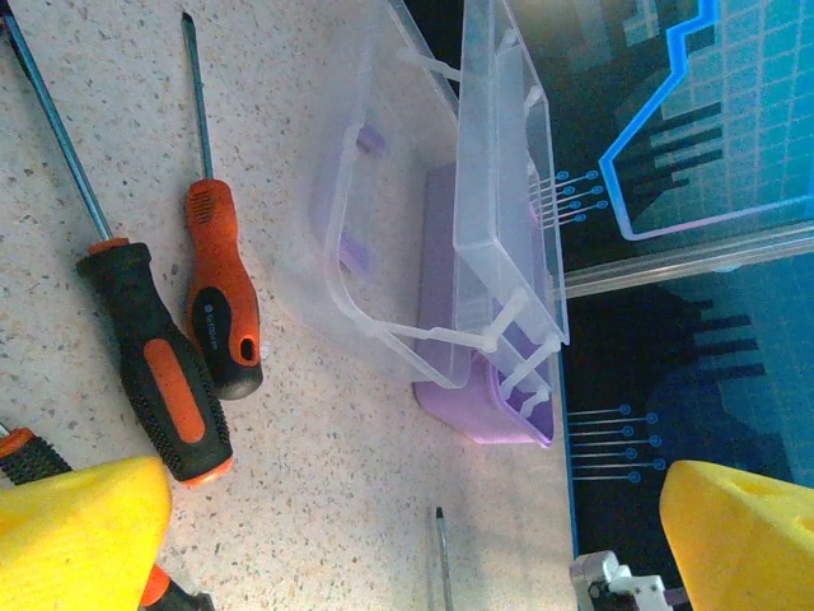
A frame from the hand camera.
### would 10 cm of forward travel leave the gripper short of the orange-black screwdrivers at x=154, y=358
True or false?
False

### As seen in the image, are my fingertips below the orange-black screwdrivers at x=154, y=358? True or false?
True.

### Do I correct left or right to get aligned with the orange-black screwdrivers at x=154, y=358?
Going by the photo, left.

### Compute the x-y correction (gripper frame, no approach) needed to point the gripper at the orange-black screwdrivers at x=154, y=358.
Go 9.5 cm to the left and 2.6 cm down.

